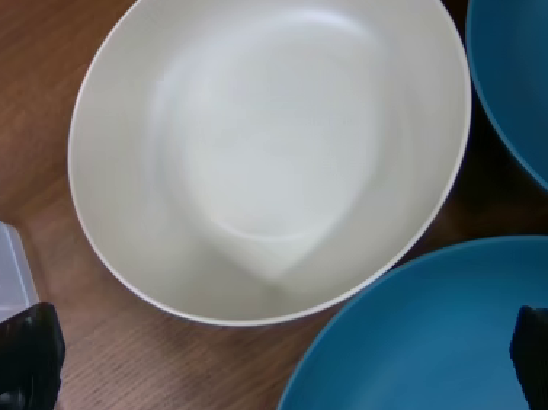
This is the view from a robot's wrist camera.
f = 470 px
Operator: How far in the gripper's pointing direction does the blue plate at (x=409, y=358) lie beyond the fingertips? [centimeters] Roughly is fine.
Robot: Around 8 centimeters to go.
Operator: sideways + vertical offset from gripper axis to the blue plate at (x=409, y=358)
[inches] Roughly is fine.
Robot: You'd move 2 inches right and 4 inches down.
